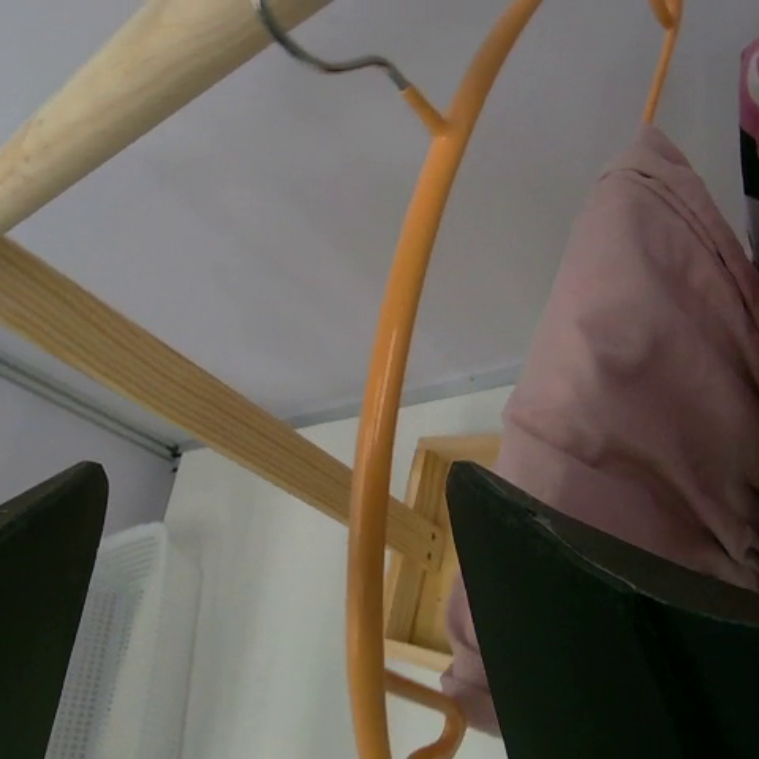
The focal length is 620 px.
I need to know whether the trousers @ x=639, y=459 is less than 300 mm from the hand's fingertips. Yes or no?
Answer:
Yes
